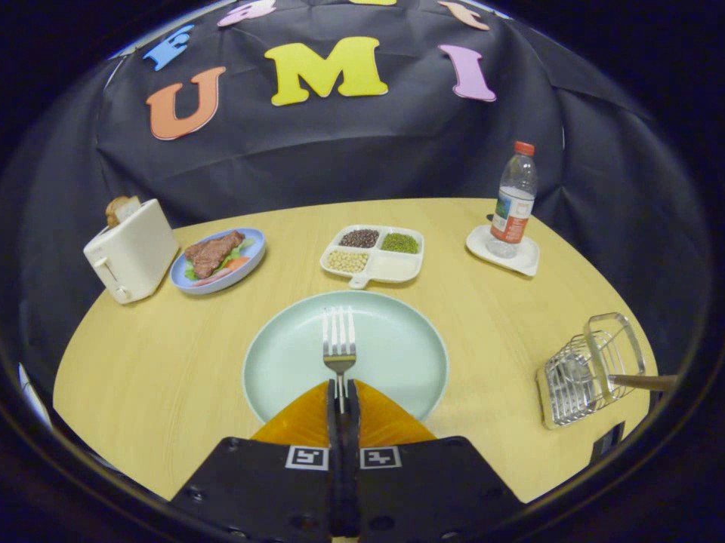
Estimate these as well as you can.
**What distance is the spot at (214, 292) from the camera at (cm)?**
Looks like 34.5 centimetres.

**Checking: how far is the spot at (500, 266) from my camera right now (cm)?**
Its depth is about 37.0 centimetres.

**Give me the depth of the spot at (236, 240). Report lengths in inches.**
It's roughly 16.7 inches from the lens.

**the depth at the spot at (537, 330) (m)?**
0.249 metres or so.

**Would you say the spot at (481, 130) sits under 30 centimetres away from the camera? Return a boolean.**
False

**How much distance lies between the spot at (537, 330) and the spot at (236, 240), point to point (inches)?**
Just about 21.0 inches.

